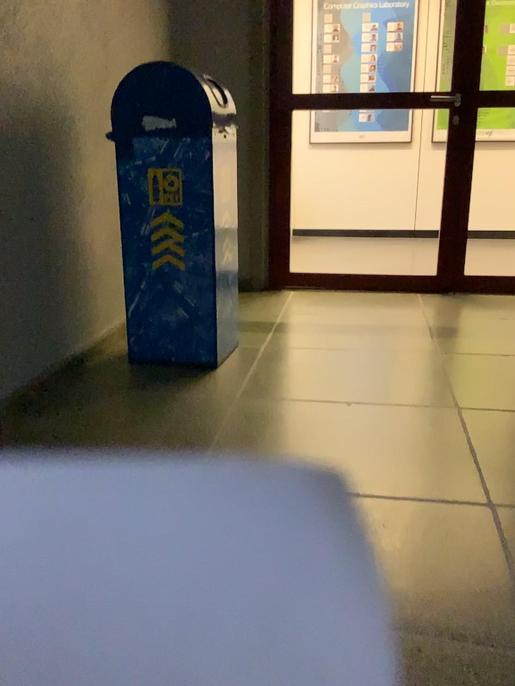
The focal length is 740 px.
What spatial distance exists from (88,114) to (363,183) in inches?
73.7

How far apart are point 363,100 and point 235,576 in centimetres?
323

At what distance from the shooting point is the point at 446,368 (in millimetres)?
2826

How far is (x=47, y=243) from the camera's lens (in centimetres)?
256

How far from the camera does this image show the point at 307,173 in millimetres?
4302

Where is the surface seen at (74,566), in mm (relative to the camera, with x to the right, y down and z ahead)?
(-397, 485, 1600)

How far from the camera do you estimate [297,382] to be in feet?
8.83

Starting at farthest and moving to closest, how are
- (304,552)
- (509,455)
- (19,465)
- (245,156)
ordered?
1. (245,156)
2. (509,455)
3. (19,465)
4. (304,552)

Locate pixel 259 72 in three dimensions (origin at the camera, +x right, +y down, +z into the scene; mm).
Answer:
(9, -1509, 4173)

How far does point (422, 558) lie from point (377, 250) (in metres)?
3.01

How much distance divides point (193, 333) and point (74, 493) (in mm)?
1104

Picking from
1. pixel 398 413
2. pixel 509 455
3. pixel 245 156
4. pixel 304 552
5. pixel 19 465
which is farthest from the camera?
pixel 245 156

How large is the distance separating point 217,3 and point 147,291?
2.10m

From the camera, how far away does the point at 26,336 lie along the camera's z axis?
2.43m

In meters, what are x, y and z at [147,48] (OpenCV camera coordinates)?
(-0.53, -1.43, 3.62)

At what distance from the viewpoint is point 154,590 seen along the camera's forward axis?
154 cm

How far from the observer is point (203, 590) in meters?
1.53

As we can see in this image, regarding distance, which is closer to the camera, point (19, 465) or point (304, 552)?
point (304, 552)

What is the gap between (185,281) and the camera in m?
2.77

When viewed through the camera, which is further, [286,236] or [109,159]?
[286,236]

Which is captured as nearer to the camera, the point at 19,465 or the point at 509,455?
the point at 19,465

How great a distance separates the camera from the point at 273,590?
1.53m

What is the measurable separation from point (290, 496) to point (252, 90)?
9.83 ft
